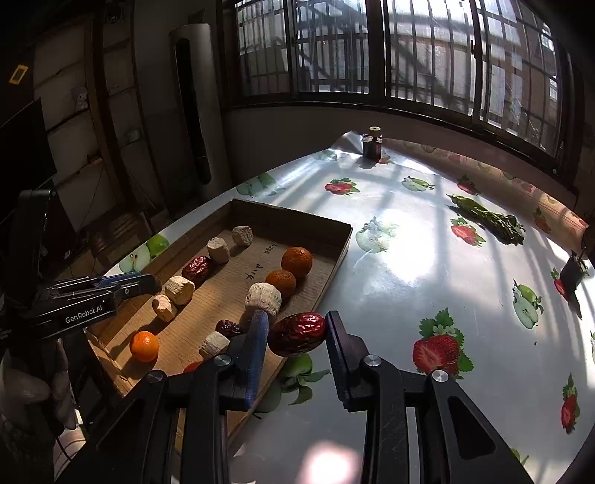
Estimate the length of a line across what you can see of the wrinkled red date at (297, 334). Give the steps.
Physical size ≈ 2.0 cm
Edge pixels: (291, 315), (303, 353)
Size in pixels = sqrt((303 - 291)^2 + (353 - 315)^2) = 40 px
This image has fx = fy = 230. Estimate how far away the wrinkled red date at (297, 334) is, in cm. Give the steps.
Depth = focal length * physical size / size in pixels = 230 * 2.0 / 40 = 11.5 cm
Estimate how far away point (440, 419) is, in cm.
4.4
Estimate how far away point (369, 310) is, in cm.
23.0
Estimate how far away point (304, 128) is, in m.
1.378
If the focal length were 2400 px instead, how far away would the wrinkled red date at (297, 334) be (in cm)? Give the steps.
Depth = focal length * physical size / size in pixels = 2400 * 2.0 / 40 = 120.0 cm
